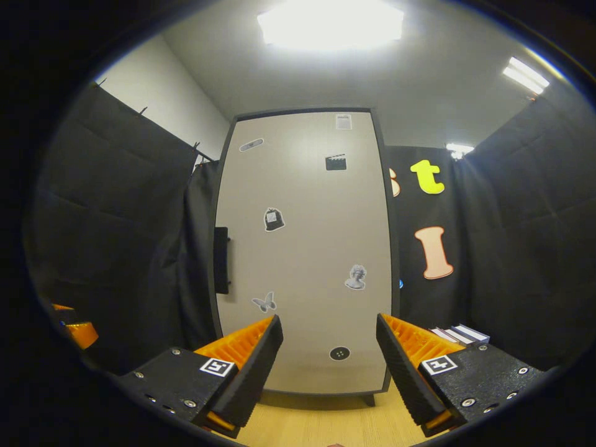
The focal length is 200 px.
How far off is the surface at [274, 153] from the surface at [413, 267]? -> 100.1 centimeters
whats closer to the camera the surface at [344, 275] or the surface at [275, 93] -> the surface at [344, 275]
Guess how far the handle at [221, 259] is from the lens. -> 38.6 centimeters
